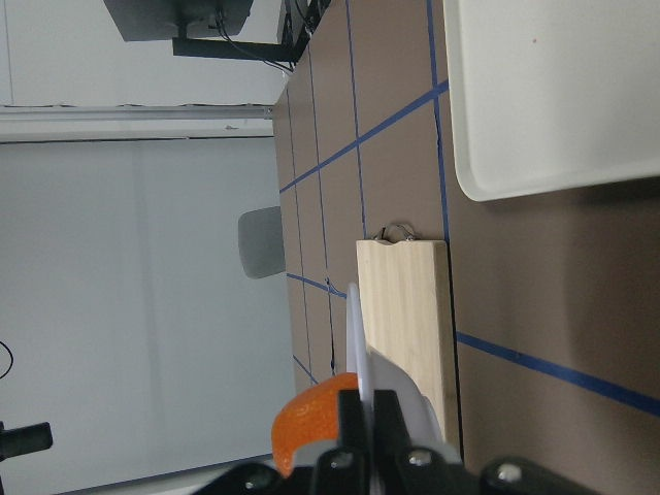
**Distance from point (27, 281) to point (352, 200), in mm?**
Around 1944mm.

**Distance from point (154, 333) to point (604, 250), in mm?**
Around 2216mm.

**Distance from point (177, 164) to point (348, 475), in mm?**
Around 2337mm.

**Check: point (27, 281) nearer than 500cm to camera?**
yes

